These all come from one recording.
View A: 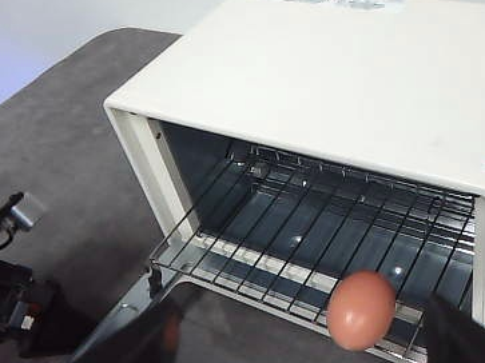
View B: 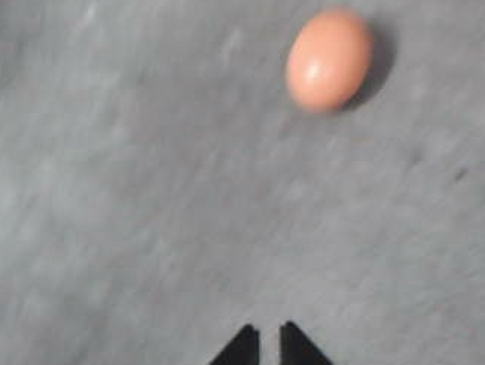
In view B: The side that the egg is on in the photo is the right.
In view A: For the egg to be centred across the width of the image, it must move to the left.
